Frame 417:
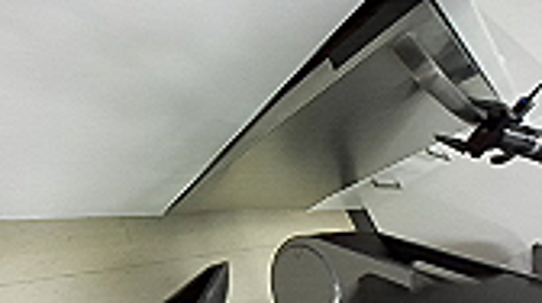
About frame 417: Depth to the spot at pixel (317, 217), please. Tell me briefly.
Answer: 54.9 inches from the camera.
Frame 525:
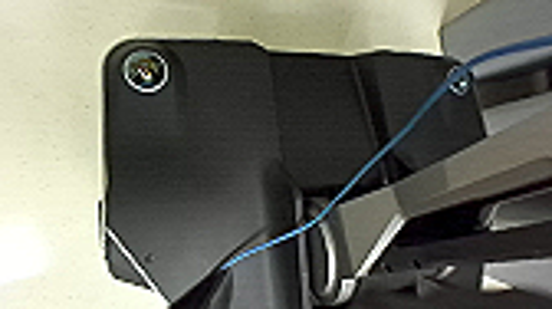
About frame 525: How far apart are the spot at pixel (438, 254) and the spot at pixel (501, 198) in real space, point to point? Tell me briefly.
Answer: Around 2.4 inches.
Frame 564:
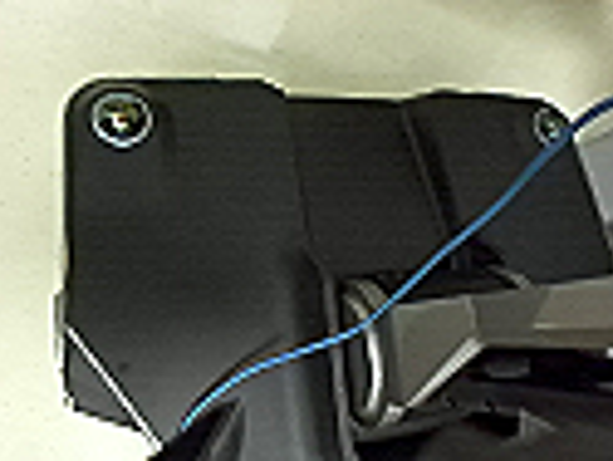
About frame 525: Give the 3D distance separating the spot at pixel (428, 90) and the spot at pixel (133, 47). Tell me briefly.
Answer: Best guess: 18.9 inches.
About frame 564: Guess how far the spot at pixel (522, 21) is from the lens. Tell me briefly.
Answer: Estimated at 40.2 inches.
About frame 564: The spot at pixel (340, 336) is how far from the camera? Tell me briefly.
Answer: About 14.1 inches from the camera.
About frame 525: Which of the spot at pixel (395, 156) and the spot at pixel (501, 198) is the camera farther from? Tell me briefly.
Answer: The spot at pixel (395, 156) is further away.
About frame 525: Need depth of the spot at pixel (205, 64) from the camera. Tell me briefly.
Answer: Roughly 16.2 inches.
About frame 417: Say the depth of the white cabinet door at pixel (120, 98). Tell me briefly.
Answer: 16.3 inches.
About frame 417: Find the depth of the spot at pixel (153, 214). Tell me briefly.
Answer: 30.8 inches, roughly.
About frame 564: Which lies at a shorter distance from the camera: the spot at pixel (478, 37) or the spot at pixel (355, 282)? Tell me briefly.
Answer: The spot at pixel (355, 282) is nearer.
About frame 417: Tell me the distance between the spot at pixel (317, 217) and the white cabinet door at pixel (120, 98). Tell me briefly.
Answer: The distance is about 44.9 inches.
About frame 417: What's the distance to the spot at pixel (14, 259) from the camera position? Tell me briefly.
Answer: I'd say 25.4 inches.
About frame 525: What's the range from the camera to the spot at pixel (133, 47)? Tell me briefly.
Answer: Depth: 15.0 inches.
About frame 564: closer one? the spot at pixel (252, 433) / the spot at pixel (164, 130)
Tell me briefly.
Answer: Closer: the spot at pixel (252, 433)
